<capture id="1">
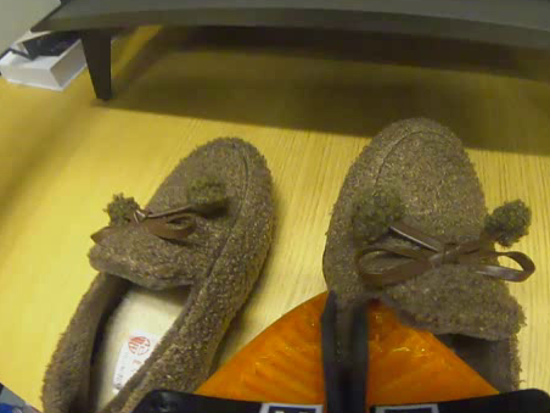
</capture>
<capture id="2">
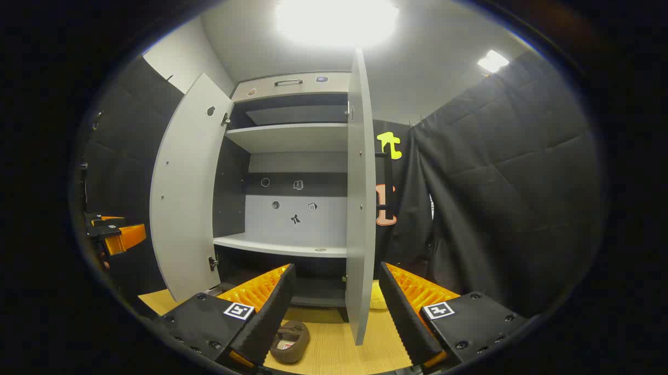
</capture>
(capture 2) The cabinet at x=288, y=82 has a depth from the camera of 0.572 m.
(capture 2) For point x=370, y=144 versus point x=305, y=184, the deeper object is point x=305, y=184.
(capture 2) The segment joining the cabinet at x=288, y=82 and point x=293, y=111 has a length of 0.151 m.
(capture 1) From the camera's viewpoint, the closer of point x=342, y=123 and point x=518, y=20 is point x=518, y=20.
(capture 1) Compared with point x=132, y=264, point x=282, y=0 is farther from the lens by 0.034 m.
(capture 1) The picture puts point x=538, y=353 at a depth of 0.171 m.
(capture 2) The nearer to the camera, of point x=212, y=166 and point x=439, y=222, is point x=212, y=166.
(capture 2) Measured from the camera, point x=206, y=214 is 0.462 m away.
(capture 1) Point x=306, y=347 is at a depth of 0.115 m.
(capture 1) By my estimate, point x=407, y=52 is 0.327 m from the camera.
